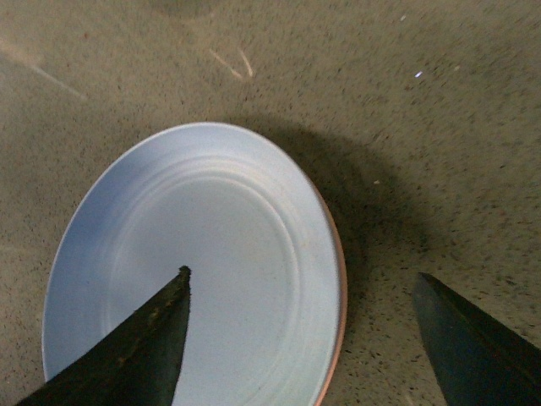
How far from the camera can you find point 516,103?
0.636 ft

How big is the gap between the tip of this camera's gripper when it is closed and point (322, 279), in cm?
8.5

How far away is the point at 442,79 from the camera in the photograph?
0.704 ft

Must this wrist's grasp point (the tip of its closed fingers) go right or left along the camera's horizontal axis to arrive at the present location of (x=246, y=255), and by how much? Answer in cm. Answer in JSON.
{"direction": "left", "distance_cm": 2.4}

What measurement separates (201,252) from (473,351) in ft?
0.598

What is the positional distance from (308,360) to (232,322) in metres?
0.058

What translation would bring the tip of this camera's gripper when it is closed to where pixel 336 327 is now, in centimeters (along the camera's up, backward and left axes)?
(-3.5, -6.0, -2.3)

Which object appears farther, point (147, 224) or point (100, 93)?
point (100, 93)

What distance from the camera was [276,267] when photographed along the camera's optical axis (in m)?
0.205

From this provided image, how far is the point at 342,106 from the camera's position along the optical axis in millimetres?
238

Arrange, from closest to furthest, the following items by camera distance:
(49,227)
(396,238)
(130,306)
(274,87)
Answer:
(396,238)
(130,306)
(274,87)
(49,227)

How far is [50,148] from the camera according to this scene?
0.355 meters

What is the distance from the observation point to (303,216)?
19.3 centimetres

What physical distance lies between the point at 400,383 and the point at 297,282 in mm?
77

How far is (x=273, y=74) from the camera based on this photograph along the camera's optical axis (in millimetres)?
271

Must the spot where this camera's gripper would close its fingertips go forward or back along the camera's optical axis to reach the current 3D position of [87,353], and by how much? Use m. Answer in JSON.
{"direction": "back", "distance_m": 0.034}

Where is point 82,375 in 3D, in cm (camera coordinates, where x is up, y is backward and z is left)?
(-3.1, -6.1, 3.4)

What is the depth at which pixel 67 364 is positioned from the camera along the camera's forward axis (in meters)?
0.221

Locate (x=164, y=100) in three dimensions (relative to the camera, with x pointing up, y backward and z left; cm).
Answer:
(9.8, -30.7, 9.8)

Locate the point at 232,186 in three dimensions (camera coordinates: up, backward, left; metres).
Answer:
(0.014, -0.233, 0.027)

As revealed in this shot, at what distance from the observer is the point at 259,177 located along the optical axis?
0.718ft

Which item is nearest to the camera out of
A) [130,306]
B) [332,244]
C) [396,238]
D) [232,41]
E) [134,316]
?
[134,316]

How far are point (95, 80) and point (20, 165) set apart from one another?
0.126 metres

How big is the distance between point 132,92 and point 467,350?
0.341 meters

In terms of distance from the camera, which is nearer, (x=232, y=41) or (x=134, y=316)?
(x=134, y=316)

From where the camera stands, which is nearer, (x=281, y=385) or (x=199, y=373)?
(x=281, y=385)

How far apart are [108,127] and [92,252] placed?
13.8cm
